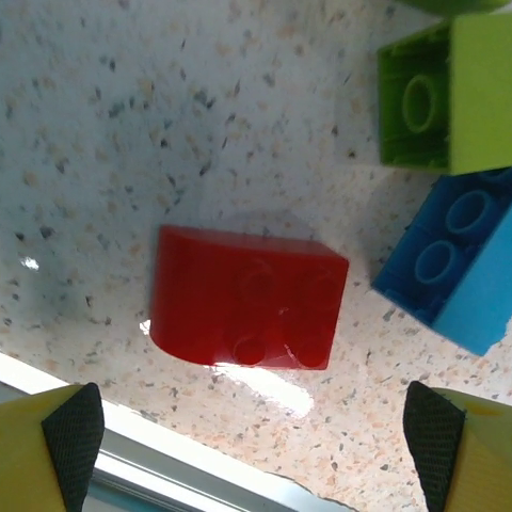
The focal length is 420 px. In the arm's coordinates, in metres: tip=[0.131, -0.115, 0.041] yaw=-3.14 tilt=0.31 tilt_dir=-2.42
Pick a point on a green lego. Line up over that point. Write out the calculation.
Green lego: at (456, 116)
Where the gripper would land: (241, 375)
Gap right in the image: about 0.044 m
Gap up in the image: about 0.063 m
Image right, in the arm's axes = (cos(yaw), sin(yaw)) = (cos(-3.14), sin(-3.14)) = (-1.000, -0.002)
Image up, in the arm's axes = (-sin(yaw), cos(yaw)) = (0.002, -1.000)
Move = gap right * image right + gap up * image up = 0.044 * (-1.000, -0.002) + 0.063 * (0.002, -1.000) = (-0.044, -0.063) m
Target = tip + move = (0.131, -0.115) + (-0.044, -0.063) = (0.087, -0.178) m
Distance to move = sqrt((-0.044)^2 + (-0.063)^2) = 0.077 m
Already lined up (within 0.02 m)? 0.077 >= 0.02, so no
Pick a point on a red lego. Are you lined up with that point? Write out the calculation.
Red lego: at (242, 299)
Where the gripper would land: (241, 375)
Gap right in the image: about 0.000 m
Gap up in the image: about 0.021 m
Image right, in the arm's axes = (cos(yaw), sin(yaw)) = (cos(-3.14), sin(-3.14)) = (-1.000, -0.002)
Image up, in the arm's axes = (-sin(yaw), cos(yaw)) = (0.002, -1.000)
Move = gap right * image right + gap up * image up = 0.000 * (-1.000, -0.002) + 0.021 * (0.002, -1.000) = (0.000, -0.021) m
Target = tip + move = (0.131, -0.115) + (0.000, -0.021) = (0.131, -0.136) m
Distance to move = sqrt(0.000^2 + (-0.021)^2) = 0.021 m
Lined up (within 0.02 m)? 0.021 >= 0.02, so no
